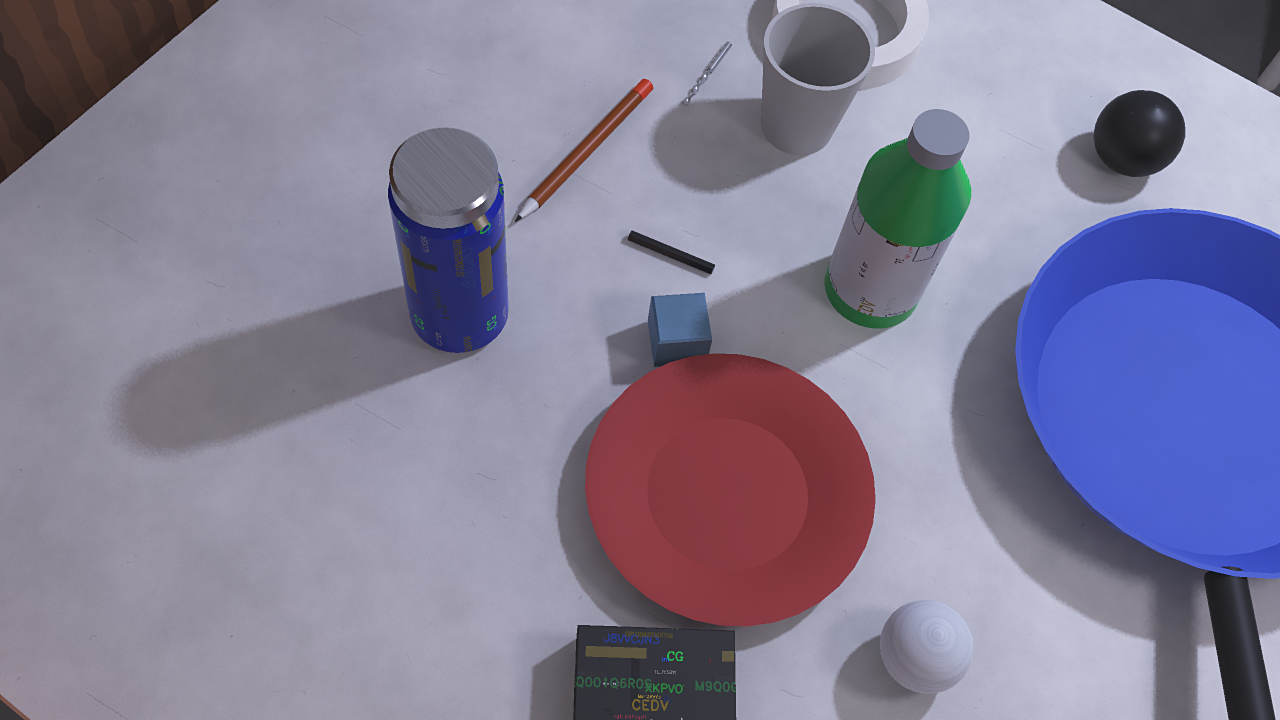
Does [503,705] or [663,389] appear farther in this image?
[663,389]

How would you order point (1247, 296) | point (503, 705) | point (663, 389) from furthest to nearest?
point (1247, 296) → point (663, 389) → point (503, 705)

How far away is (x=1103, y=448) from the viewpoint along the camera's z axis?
30.81 inches

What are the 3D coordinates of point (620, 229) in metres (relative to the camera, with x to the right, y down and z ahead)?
(-0.012, -0.083, 0.835)

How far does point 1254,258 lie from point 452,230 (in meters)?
0.507

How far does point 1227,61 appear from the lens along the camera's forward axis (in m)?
1.953

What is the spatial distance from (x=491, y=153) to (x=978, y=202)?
14.04 inches

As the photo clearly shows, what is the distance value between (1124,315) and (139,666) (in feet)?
2.025

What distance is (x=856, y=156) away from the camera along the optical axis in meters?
0.874

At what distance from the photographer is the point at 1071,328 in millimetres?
819

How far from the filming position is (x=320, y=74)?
2.869ft

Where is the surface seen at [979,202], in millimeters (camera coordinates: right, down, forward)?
(225, -104, 864)

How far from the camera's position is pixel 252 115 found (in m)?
0.855

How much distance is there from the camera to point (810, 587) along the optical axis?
2.357 feet

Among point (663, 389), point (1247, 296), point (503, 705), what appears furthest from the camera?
point (1247, 296)

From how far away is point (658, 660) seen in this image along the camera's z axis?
0.682m

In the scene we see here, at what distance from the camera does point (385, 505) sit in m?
0.739

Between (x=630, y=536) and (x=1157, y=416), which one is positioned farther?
(x=1157, y=416)

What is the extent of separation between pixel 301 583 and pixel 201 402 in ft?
0.421

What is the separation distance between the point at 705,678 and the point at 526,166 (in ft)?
1.168

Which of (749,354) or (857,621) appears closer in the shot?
(857,621)

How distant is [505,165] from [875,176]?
25.5 cm

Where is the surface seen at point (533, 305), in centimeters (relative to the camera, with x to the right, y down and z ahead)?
(-6.6, -3.4, 80.5)
